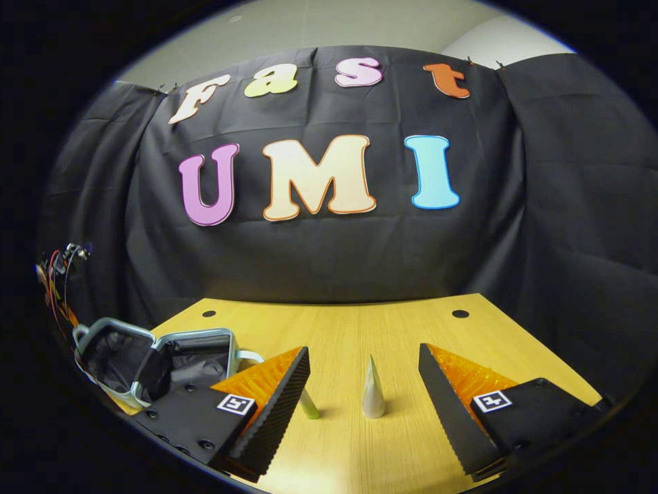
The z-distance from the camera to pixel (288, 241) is 69.5 cm.
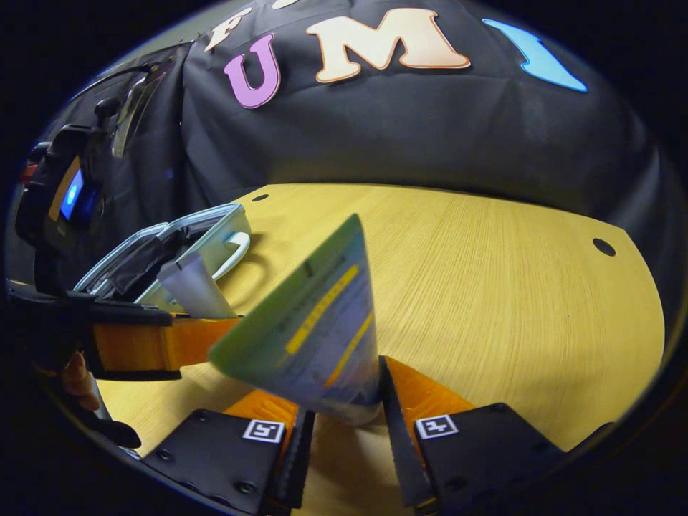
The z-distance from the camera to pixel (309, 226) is 39.7 cm.
